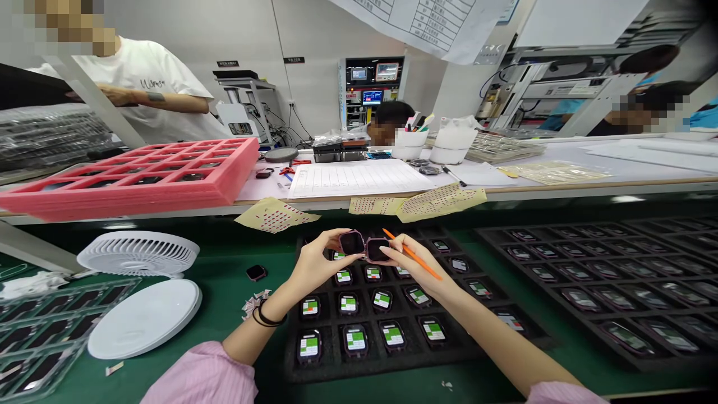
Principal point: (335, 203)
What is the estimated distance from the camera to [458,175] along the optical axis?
42.0cm

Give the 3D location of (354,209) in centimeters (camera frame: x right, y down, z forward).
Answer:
(4.1, 1.7, 39.2)

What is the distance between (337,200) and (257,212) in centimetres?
18.0

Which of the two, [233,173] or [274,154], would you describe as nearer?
[233,173]

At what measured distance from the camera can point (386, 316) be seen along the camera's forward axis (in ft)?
1.070

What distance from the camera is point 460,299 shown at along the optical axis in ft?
0.749

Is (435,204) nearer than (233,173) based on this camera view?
No

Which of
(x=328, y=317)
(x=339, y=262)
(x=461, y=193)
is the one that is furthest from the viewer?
(x=461, y=193)

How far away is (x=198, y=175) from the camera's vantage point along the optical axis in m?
0.320

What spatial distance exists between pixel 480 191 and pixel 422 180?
0.381ft

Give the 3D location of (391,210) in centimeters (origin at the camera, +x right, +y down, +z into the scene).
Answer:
(12.4, 2.0, 39.8)

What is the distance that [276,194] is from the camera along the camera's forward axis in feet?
1.252

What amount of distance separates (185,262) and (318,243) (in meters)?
0.322

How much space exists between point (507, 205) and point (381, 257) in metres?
1.524

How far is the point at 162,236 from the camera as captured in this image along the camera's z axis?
33.8 centimetres

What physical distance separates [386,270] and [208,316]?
1.318 ft

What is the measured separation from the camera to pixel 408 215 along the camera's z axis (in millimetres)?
421

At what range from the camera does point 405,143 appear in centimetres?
53.0

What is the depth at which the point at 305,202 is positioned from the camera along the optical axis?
370mm

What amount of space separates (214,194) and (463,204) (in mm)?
498

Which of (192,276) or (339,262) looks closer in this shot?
(339,262)

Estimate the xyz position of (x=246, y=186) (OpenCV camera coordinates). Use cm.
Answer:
(-20.7, -5.1, 41.3)

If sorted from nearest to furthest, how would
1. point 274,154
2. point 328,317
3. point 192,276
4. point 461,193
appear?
point 328,317 < point 461,193 < point 192,276 < point 274,154
